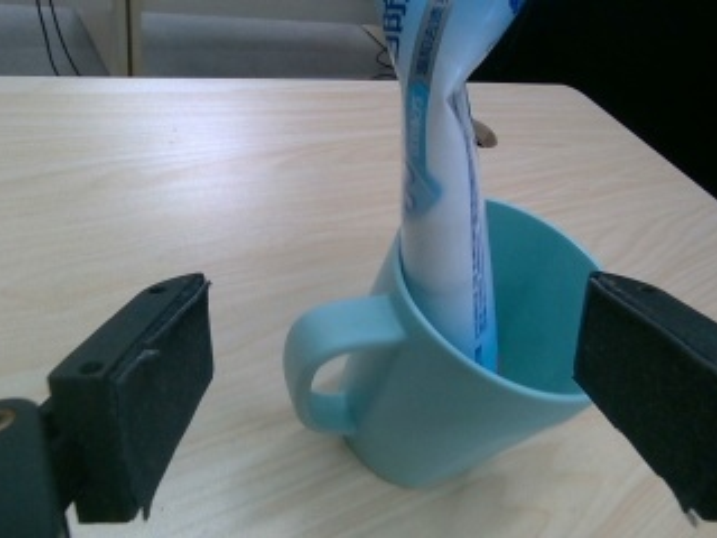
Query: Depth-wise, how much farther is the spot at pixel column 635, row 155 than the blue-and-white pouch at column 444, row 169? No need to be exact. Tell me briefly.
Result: It's 16 inches deeper.
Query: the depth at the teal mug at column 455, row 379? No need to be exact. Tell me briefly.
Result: It's 6 inches away.
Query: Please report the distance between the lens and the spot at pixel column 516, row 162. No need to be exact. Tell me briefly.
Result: The camera is 17 inches from the spot at pixel column 516, row 162.
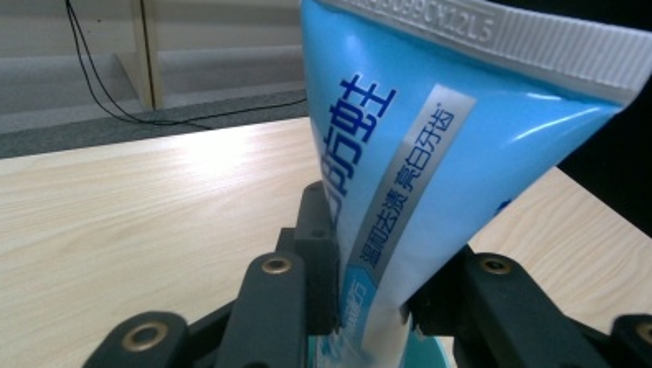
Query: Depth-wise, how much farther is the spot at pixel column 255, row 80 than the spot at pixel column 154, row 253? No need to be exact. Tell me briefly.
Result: It's 58 inches deeper.
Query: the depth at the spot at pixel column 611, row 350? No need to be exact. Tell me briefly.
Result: It's 2 inches away.
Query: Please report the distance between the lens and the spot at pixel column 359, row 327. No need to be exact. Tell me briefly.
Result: The camera is 3 inches from the spot at pixel column 359, row 327.
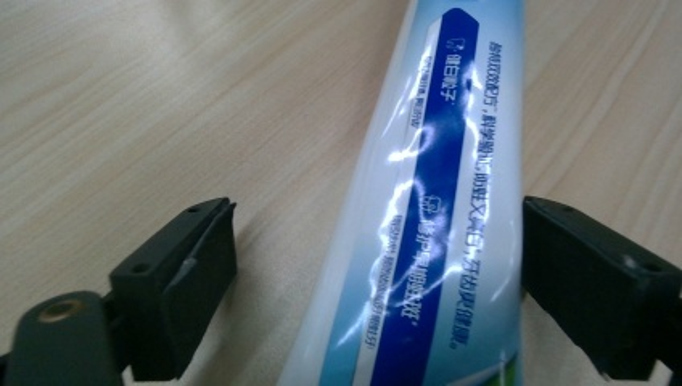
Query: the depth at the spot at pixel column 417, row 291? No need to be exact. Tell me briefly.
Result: It's 3 inches away.
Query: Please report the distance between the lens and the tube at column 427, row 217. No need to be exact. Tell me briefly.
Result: The camera is 3 inches from the tube at column 427, row 217.
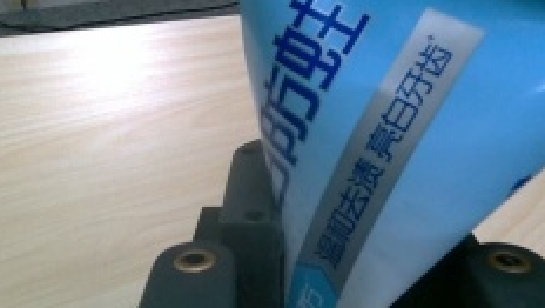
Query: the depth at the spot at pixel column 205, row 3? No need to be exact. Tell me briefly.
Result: It's 65 inches away.
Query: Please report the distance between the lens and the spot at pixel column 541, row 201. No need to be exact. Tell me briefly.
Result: The camera is 14 inches from the spot at pixel column 541, row 201.
